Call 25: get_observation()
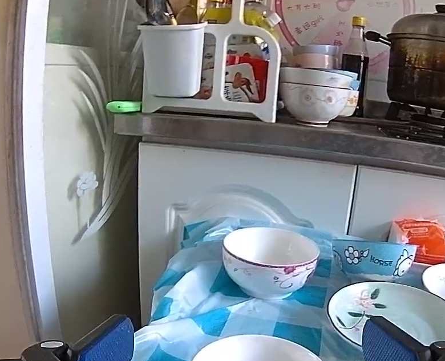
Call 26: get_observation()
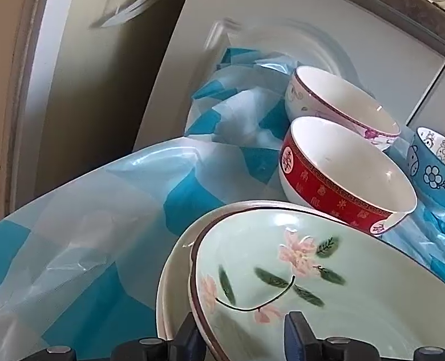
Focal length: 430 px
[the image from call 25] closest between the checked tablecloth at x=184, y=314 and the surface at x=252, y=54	The checked tablecloth at x=184, y=314
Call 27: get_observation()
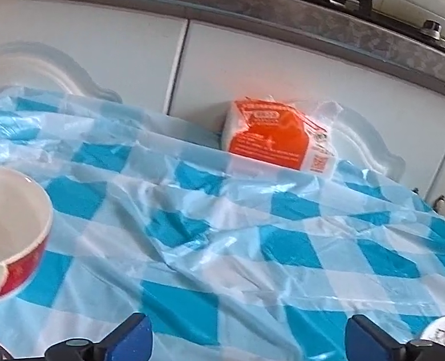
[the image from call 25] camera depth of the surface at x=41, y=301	62.6 cm
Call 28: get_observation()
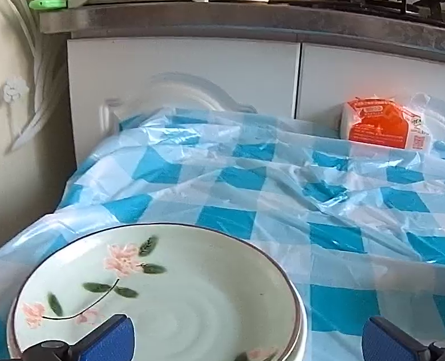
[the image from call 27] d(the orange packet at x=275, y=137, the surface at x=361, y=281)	18.7 cm
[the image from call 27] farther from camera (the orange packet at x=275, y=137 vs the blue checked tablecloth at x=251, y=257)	The orange packet
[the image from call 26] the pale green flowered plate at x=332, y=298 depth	20.7 cm
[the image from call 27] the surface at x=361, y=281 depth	35.0 cm
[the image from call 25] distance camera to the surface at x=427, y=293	48.5 cm
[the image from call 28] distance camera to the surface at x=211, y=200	44.9 cm
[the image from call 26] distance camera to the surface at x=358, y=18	55.6 cm
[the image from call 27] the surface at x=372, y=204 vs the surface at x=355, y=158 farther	The surface at x=355, y=158
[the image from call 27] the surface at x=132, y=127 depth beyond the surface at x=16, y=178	23.9 cm
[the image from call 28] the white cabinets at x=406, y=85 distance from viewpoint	62.1 cm
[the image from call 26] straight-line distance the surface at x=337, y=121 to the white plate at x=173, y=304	26.9 cm
